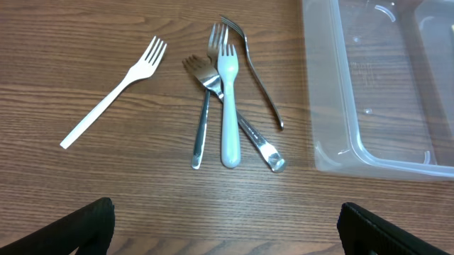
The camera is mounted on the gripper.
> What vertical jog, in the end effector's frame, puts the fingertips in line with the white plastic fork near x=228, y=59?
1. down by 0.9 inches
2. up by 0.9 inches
2.
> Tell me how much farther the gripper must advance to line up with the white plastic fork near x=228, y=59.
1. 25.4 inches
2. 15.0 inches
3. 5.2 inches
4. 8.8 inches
4.
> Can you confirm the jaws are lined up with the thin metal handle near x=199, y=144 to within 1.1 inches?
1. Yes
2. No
2.
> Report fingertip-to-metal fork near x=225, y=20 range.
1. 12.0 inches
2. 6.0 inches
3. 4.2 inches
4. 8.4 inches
1.
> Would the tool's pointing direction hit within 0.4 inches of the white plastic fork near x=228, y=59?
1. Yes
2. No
2.
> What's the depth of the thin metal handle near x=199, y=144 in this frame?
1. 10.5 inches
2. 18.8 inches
1.
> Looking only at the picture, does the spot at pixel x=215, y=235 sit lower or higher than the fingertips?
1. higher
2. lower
2.
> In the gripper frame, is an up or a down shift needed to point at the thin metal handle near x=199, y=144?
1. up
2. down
2.
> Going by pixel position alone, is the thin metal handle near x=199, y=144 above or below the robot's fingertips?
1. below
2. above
2.
